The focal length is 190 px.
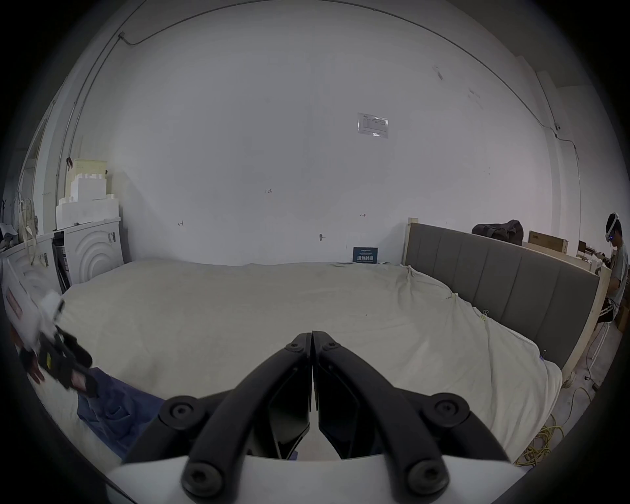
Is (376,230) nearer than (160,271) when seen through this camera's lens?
No

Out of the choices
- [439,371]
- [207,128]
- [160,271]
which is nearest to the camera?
[439,371]

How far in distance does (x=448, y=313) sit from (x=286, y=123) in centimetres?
133.1

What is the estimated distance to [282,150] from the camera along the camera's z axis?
3.431 ft

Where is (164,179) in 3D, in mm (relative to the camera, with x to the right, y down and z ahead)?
(-1086, -527, 985)

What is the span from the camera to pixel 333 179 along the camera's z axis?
1.12 meters

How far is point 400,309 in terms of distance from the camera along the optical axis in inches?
24.71

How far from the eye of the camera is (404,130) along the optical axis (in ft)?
3.51

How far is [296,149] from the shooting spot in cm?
105.3

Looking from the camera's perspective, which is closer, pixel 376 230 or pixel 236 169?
pixel 236 169

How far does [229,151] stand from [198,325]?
1.04 metres

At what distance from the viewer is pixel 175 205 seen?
1.04 meters

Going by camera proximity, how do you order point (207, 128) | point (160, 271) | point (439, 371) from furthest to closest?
point (207, 128)
point (160, 271)
point (439, 371)

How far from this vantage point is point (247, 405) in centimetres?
4.5

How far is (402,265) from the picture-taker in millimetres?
1107

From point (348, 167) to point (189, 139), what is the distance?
1.12 meters

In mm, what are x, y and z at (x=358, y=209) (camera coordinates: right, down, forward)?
(280, -281, 1179)

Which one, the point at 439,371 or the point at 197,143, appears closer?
the point at 439,371

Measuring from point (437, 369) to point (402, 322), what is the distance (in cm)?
21.7

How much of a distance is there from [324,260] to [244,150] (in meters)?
0.90

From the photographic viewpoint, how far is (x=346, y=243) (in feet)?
4.01

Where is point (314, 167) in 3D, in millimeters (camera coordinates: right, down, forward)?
(-5, -532, 1091)

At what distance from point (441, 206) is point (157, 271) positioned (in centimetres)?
202.4
